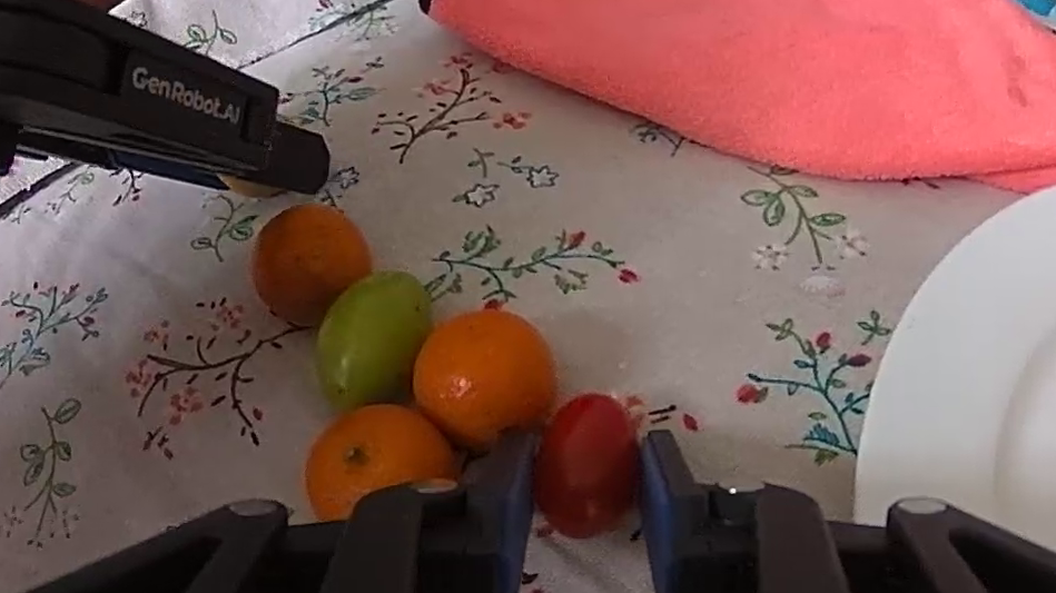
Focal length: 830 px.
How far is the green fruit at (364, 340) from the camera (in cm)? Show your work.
True size ≈ 2.7 cm
Edge pixels: (315, 347), (430, 332)
Size in the image = sqrt((430 - 315)^2 + (347 - 332)^2) = 116 px
Depth = focal length * true size / size in the image = 830 * 2.7 / 116 = 19.3 cm
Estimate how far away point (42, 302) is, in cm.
23.5
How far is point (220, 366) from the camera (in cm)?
20.7
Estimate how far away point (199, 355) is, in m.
0.21
